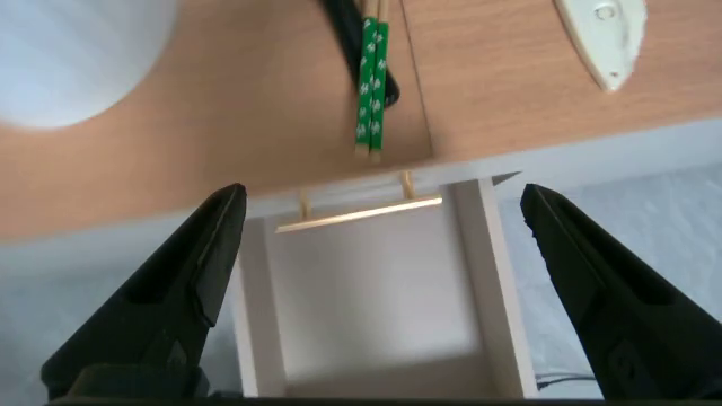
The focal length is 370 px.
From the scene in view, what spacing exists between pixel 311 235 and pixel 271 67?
40.6 centimetres

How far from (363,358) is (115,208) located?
48.0 centimetres

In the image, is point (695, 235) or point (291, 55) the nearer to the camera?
point (291, 55)

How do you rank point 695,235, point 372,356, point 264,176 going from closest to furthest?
point 264,176 < point 372,356 < point 695,235

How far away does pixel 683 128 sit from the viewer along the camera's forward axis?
0.716 ft

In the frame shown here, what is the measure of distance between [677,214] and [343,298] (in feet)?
2.992

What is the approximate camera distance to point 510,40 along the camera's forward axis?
0.219 m

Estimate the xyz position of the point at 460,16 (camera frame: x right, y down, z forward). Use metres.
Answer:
(0.061, -0.115, 0.223)

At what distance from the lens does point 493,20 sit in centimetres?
22.2

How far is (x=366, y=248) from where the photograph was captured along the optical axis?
2.005 ft

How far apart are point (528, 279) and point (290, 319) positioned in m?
0.639

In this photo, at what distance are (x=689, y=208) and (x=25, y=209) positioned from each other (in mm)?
1266

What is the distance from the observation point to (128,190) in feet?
0.693

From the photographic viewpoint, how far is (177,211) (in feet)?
0.690

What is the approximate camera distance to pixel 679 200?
941mm

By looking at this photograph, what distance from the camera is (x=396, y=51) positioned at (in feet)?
0.720

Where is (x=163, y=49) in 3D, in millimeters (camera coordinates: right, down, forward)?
(-117, -93, 217)

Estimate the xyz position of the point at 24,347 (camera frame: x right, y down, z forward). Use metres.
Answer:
(-0.881, 0.374, 0.963)

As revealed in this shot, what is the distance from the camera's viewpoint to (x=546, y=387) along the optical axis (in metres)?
0.904

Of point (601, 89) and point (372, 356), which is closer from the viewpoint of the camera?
point (601, 89)

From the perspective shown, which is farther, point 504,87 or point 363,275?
point 363,275

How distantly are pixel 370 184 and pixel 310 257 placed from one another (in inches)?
16.16

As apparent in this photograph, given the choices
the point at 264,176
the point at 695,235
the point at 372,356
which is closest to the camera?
the point at 264,176
